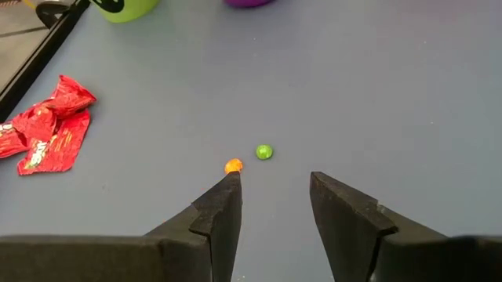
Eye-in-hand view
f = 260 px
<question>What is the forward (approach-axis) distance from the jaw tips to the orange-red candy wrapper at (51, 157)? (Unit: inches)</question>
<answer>6.6 inches</answer>
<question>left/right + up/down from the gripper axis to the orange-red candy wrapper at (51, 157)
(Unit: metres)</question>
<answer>Left: 0.241 metres; down: 0.057 metres</answer>
